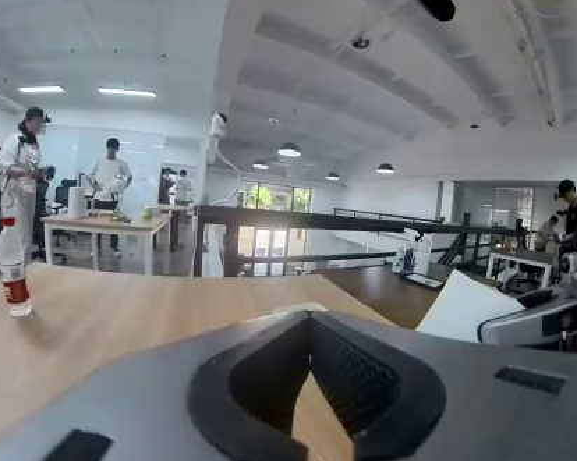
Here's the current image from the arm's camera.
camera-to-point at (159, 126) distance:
4.13 metres
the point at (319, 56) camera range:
2.63 metres
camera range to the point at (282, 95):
4.11 metres
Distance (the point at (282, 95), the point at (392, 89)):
2.36 metres
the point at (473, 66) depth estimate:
1.99 metres
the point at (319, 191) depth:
6.20 metres
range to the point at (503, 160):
3.19 metres
